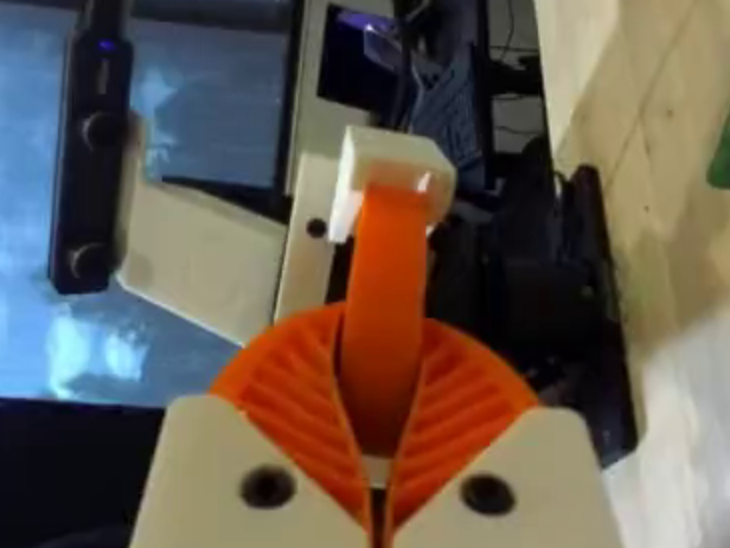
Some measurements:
distance from point column 185, row 353 to point column 553, row 385 (centimetres): 170.7
point column 619, row 153 z distance from camera (centimetres): 45.9
dist point column 155, row 251 to point column 41, row 47 (centimetres): 224.0
distance between point column 619, row 153 and point column 33, row 145 (centimetres): 209.2
point column 155, row 251 camera range (centimetres): 33.6
camera-to-point column 701, row 509 distance (centimetres): 33.9
